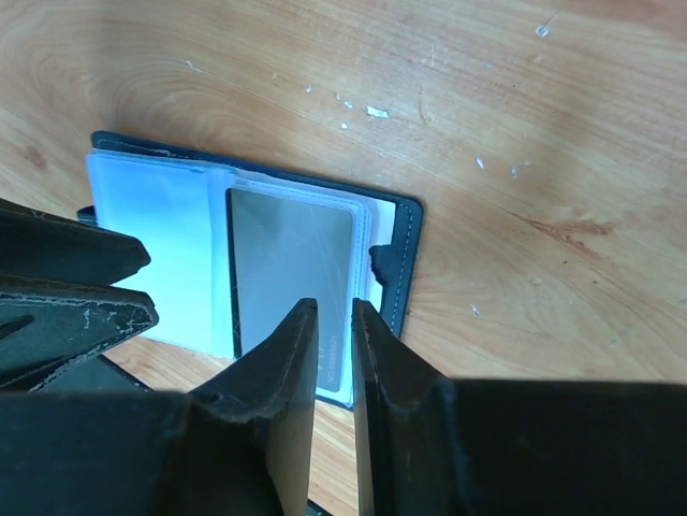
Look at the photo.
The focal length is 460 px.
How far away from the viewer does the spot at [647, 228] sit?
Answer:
About 13.7cm from the camera.
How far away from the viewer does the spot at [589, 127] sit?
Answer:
About 13.3cm from the camera.
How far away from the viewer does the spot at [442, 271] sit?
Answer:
About 17.0cm from the camera.
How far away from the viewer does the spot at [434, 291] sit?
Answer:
About 17.4cm from the camera.
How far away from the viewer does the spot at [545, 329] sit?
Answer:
About 16.2cm from the camera.
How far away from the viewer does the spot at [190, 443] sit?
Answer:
About 3.8cm from the camera.
